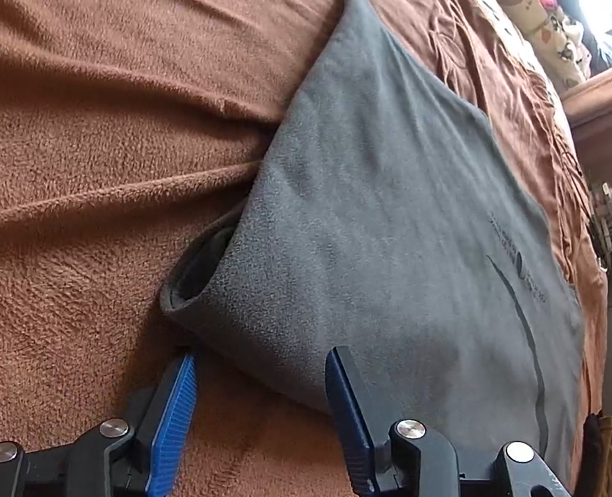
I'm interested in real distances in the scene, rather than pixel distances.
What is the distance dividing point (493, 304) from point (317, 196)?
187mm

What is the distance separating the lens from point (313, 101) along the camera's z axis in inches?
7.05

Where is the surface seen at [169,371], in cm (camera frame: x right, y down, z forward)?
(-3.8, 3.5, 9.8)

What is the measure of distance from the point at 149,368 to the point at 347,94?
0.173 meters

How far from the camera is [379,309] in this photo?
168 millimetres

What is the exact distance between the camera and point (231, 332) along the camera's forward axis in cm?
11.5

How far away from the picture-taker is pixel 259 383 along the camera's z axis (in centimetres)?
13.7

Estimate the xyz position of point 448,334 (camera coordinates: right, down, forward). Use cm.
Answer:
(8.3, 4.9, 20.3)

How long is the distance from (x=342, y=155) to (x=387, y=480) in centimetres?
14.9

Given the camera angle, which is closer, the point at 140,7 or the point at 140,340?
the point at 140,340

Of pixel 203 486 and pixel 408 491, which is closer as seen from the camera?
pixel 408 491

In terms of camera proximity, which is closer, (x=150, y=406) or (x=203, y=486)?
(x=150, y=406)

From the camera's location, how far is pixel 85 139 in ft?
0.378

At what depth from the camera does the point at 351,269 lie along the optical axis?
0.162 meters

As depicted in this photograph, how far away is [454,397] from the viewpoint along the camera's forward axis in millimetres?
201

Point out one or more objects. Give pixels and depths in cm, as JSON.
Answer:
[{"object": "grey garment", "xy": [379, 212], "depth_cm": 19.4}, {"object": "brown blanket", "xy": [9, 126], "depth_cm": 9.7}]

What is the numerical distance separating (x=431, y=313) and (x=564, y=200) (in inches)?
22.84

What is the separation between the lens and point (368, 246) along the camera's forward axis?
17.7 centimetres
